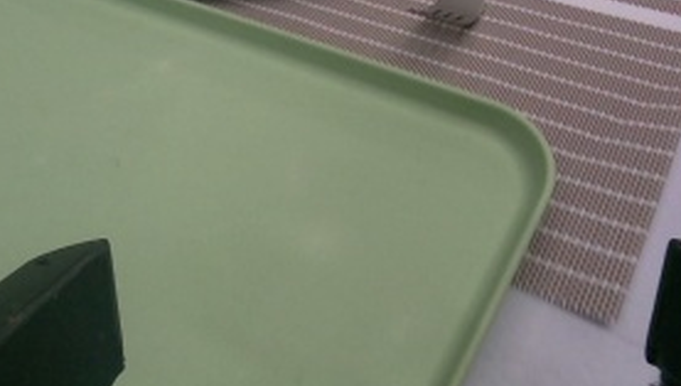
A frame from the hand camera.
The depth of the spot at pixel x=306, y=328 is 18.0 centimeters.
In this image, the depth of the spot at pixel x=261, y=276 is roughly 19.3 centimeters.
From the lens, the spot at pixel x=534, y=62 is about 24.3 centimeters away.
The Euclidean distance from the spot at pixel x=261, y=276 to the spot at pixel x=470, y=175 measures 8.8 centimeters.
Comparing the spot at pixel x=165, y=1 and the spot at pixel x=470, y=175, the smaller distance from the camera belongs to the spot at pixel x=470, y=175.
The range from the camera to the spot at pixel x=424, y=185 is 20.7 centimeters.
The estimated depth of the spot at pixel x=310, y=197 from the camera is 21.0 centimeters.
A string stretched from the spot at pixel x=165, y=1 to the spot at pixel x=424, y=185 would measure 17.0 centimeters.
